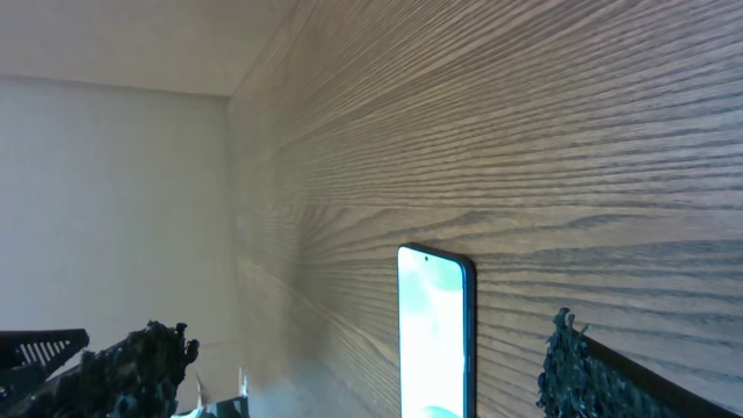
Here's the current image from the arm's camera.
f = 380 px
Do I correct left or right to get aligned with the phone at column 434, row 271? right
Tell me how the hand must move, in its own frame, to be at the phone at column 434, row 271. 0.042m to the right, 0.069m down and 0.135m forward
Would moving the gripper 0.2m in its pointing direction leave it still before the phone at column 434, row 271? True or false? false
